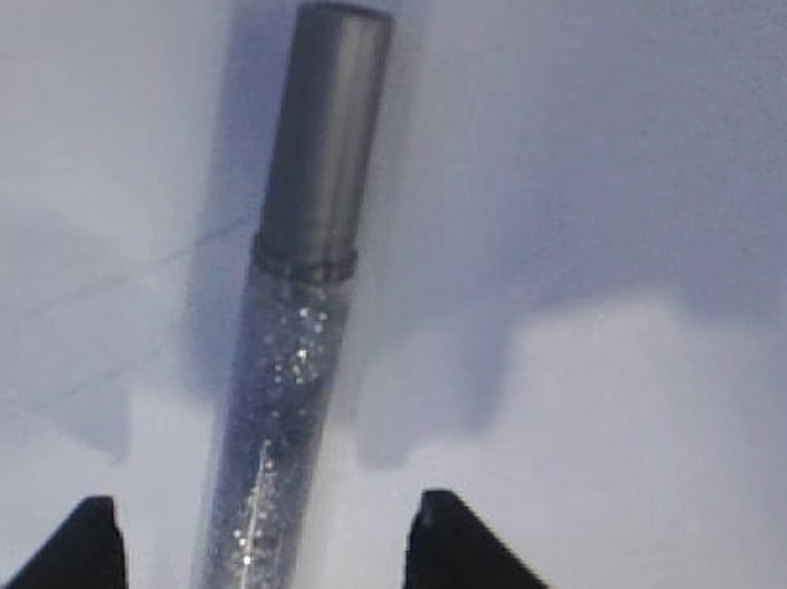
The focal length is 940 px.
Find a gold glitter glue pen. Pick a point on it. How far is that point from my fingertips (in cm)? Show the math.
Where the fingertips would meet: at (260, 521), depth ≈ 12.1 cm
Gold glitter glue pen: at (297, 291), depth ≈ 12.3 cm
Forward = object depth − fingertip depth = 12.3 − 12.1 = 0.2 cm
Right of the fingertips ≈ 0.5 cm
Down from the fingertips ≈ -3.0 cm
Straight-line distance = √(forward² + right² + down²) = √(0.2² + 0.5² + (-3.0)²) = 3.0 cm
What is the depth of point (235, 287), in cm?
13.5
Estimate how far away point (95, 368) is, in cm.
14.2
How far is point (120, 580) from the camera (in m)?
0.111
